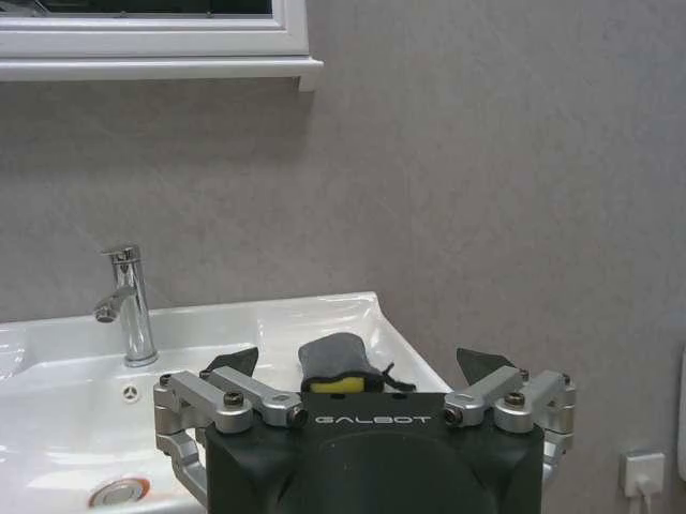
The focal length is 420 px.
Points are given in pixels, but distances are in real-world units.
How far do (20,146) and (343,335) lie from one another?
60.4 cm

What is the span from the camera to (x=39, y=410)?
60.0 centimetres

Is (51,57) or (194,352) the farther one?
(194,352)

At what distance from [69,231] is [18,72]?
0.823ft

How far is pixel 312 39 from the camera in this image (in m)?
0.717

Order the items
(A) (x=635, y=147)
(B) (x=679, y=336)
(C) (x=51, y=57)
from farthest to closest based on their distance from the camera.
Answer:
(B) (x=679, y=336) > (A) (x=635, y=147) > (C) (x=51, y=57)

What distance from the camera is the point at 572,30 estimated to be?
2.576ft

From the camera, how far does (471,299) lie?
82.7 centimetres

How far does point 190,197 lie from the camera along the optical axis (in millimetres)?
721

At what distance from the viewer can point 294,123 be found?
0.731 metres

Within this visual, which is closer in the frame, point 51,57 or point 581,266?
point 51,57

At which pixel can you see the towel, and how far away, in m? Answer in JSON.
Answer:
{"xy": [337, 359], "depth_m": 0.529}

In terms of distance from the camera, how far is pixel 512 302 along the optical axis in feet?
2.758

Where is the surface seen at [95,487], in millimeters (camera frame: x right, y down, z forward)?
(-329, 309, 561)

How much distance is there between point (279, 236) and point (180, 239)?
171 millimetres

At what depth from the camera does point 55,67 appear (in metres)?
0.561

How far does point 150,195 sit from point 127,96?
16.5 centimetres

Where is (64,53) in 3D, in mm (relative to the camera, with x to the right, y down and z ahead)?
(-374, -285, 564)
